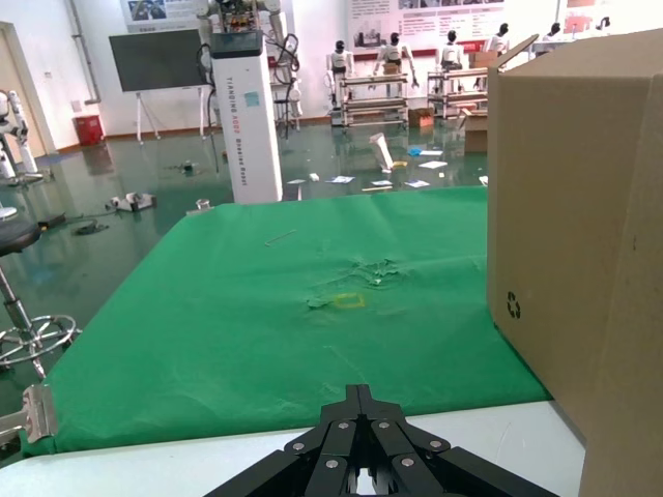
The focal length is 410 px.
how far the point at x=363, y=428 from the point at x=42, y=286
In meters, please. Approx. 2.746 m.
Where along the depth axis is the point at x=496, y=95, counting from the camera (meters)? Approx. 0.346 m.
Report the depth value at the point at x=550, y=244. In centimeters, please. Approx. 30.3 cm.
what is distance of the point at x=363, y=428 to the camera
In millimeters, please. Approx. 135 mm.
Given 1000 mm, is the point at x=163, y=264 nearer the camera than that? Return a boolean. True
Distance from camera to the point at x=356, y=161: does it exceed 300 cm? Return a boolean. True
